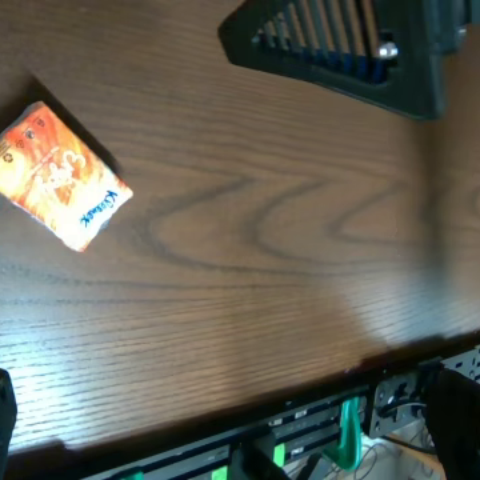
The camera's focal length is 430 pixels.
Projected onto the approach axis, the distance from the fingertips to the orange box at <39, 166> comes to 15.6 cm.
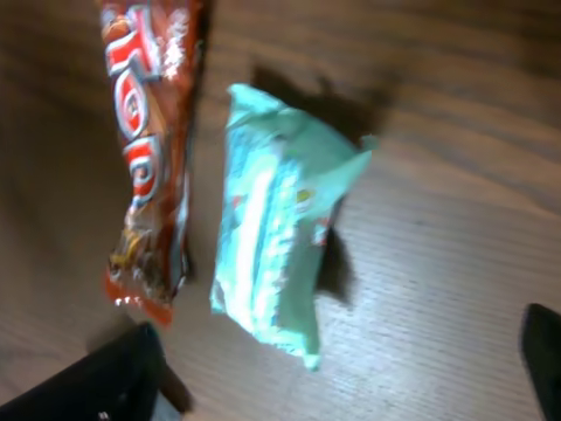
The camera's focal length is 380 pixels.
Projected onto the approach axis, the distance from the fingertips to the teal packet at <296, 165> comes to 7.0 cm.
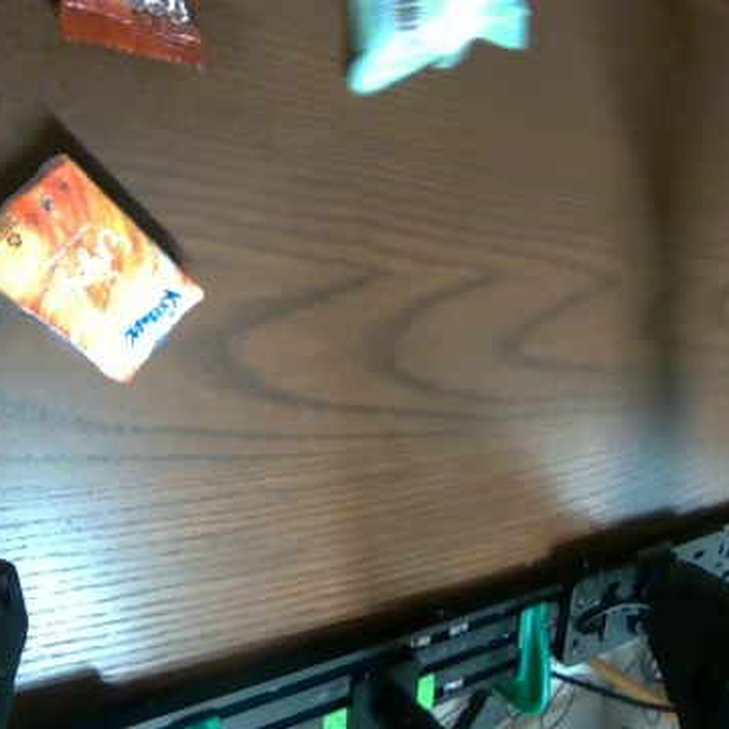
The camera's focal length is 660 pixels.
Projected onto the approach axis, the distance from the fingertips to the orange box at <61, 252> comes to 15.6 cm.
